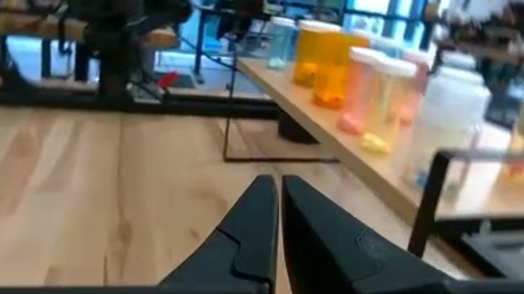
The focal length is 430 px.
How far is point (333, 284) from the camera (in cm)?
6.5
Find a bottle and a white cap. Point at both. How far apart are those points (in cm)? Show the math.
Bottle: at (393, 90), depth ≈ 27.9 cm
White cap: at (389, 65), depth ≈ 27.7 cm
Offset in the image plane ≈ 1.6 cm
Depth offset = 27.9 - 27.7 = 0.2 cm
Total distance = sqrt(offset in the image plane^2 + depth offset^2) = sqrt(1.6^2 + 0.2^2) = 1.6 cm
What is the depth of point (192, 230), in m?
0.428
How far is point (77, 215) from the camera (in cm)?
42.5
